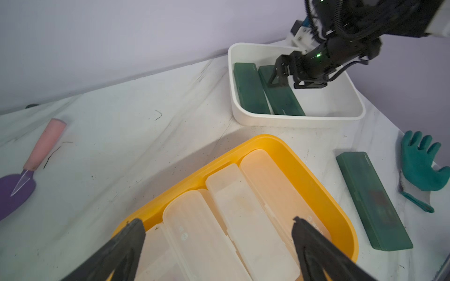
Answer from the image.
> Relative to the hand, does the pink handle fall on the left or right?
Left.
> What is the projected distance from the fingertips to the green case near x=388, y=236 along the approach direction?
0.137 meters.
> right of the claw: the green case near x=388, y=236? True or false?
True.
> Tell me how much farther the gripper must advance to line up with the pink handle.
0.223 meters.
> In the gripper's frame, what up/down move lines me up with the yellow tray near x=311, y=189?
Down by 0.136 meters.
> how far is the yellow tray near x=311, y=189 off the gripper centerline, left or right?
Right by 0.177 meters.
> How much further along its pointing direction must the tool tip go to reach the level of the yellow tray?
0.171 meters.
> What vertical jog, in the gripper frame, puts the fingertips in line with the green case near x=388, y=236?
Down by 0.220 meters.
